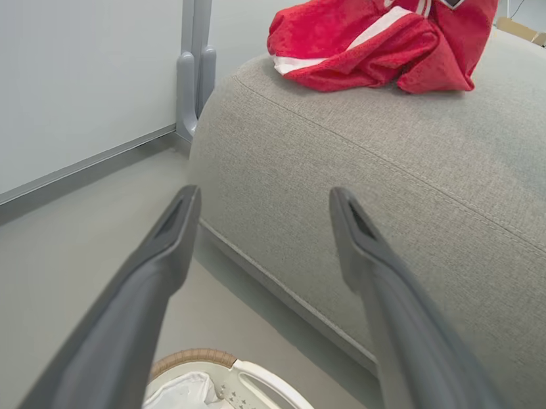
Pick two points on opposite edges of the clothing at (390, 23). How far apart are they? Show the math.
Physical size ≈ 23.0 cm
Opposite edges: (272, 23), (491, 23)
Size in pixels = 491 − 272 = 219 px
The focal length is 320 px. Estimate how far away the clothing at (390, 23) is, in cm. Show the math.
Depth = focal length × physical size ÷ size in pixels = 320 × 23.0 ÷ 219 = 33.6 cm
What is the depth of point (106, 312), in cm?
6.3
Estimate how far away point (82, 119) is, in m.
0.540
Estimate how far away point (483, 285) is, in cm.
26.7
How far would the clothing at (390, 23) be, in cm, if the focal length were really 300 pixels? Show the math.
Depth = focal length × physical size ÷ size in pixels = 300 × 23.0 ÷ 219 = 31.5 cm
